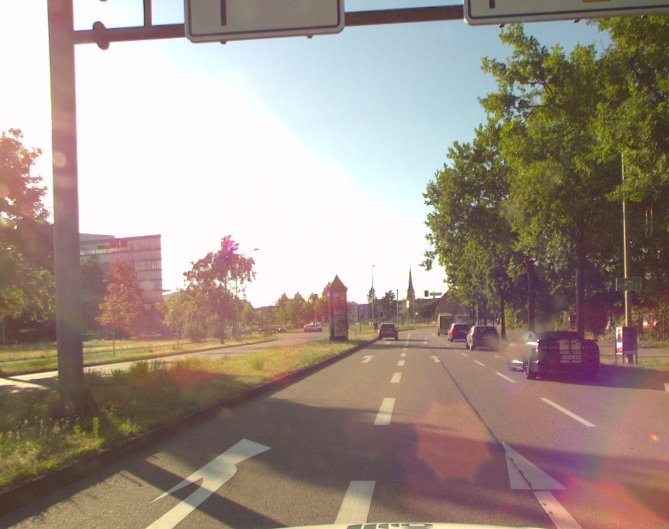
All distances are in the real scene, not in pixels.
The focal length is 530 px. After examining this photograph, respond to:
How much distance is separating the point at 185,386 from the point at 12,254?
1671cm

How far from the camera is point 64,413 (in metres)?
7.86

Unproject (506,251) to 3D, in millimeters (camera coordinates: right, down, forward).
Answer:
(9681, -690, 29185)

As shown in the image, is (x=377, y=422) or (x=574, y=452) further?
(x=377, y=422)

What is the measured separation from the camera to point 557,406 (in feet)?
30.0

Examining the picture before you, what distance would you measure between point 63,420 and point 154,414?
46.6 inches

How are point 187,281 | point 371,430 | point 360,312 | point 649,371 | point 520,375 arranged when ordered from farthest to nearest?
1. point 360,312
2. point 187,281
3. point 520,375
4. point 649,371
5. point 371,430

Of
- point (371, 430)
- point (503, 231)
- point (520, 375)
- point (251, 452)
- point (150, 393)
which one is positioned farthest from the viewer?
point (503, 231)

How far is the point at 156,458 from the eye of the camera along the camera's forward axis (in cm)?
633

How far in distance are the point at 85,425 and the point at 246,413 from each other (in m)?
2.94

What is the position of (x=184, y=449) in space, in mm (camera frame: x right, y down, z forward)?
(-1865, 2316, 6753)

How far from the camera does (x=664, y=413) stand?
8040 mm

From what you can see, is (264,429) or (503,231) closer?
(264,429)

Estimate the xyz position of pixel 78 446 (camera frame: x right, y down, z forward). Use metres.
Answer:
(-2.88, 2.07, 6.22)

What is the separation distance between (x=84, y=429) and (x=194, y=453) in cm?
156

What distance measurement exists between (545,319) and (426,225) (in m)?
20.1

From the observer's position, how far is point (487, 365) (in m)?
18.6

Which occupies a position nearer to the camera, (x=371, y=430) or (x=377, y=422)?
(x=371, y=430)

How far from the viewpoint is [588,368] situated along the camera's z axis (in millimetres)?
12416

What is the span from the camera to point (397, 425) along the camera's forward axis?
7.92 metres

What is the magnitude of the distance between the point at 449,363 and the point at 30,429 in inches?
638

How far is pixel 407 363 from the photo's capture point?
20.4 metres

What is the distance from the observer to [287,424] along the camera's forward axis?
27.4 ft
